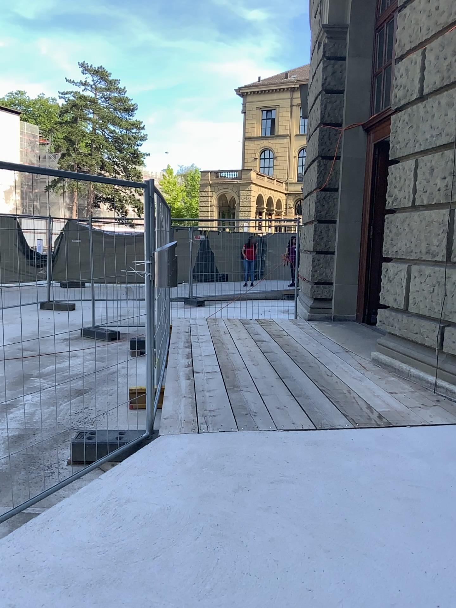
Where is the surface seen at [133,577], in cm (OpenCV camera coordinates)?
(-39, 117, 212)

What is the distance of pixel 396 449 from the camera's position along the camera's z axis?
129 inches

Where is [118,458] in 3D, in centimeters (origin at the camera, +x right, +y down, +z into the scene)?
(-73, 108, 340)

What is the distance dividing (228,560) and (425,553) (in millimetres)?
883

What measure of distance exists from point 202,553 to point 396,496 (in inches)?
44.2

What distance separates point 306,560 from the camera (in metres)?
2.22

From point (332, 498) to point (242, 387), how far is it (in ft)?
6.32

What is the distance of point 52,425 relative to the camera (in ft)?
13.9

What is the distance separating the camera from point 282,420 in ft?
12.4

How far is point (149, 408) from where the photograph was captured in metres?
3.59

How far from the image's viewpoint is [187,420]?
3.82m

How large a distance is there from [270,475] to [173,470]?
1.88 ft

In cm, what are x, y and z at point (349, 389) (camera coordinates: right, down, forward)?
(108, 81, 446)

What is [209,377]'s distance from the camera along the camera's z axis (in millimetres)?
4848

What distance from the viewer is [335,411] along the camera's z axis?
398cm

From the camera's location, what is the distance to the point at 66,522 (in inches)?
98.5
